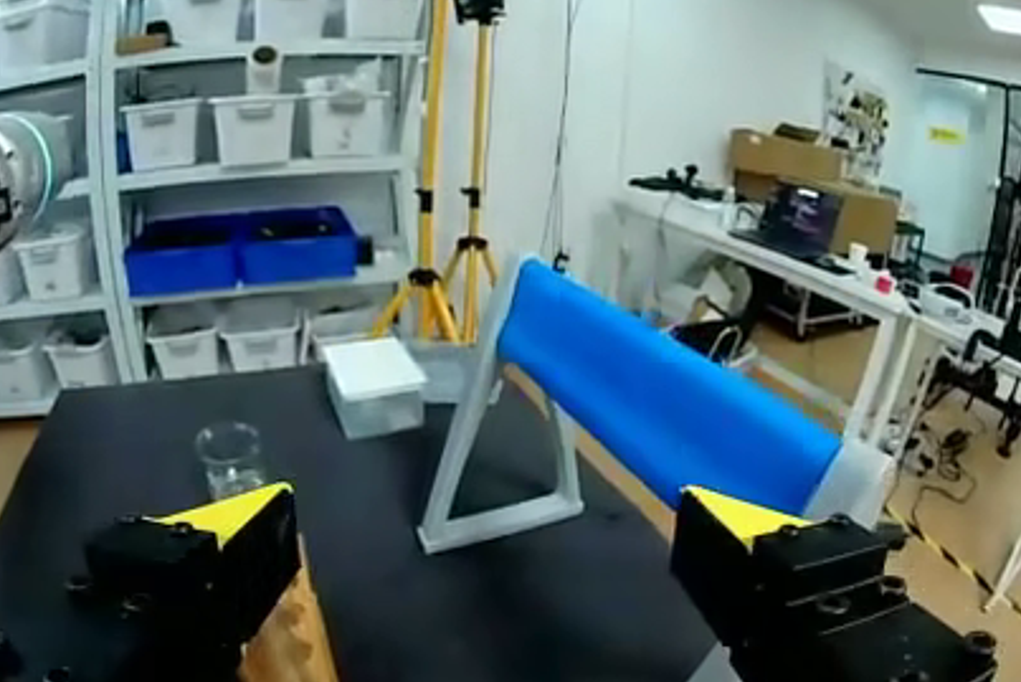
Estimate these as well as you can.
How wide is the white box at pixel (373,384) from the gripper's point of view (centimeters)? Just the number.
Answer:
11.3
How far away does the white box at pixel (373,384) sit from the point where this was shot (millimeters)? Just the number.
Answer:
609
